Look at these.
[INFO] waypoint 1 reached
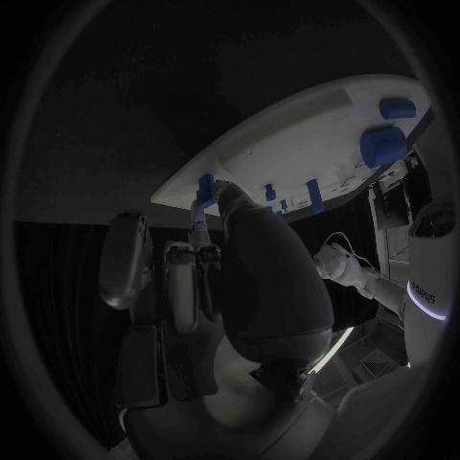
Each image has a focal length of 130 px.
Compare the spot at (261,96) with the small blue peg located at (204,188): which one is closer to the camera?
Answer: spot at (261,96)
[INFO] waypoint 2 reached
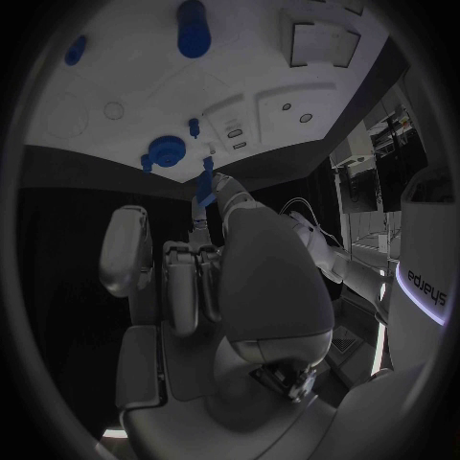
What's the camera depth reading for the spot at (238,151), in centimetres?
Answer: 24.0
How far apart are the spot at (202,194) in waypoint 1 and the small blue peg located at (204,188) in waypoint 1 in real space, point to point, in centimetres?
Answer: 0.5
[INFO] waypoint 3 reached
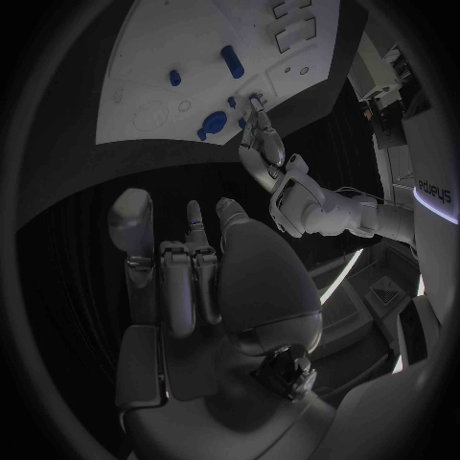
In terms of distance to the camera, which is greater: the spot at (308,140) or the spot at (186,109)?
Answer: spot at (308,140)
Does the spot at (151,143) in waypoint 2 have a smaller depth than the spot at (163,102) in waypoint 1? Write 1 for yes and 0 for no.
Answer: 0
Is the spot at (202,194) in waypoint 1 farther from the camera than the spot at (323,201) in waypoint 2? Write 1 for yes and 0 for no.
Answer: 0
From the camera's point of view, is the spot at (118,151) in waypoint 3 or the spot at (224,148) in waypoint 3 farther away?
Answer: spot at (224,148) in waypoint 3
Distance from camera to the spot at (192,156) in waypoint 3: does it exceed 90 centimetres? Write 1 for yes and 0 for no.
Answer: 0
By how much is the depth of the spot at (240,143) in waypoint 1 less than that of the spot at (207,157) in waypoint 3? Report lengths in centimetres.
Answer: 40.0
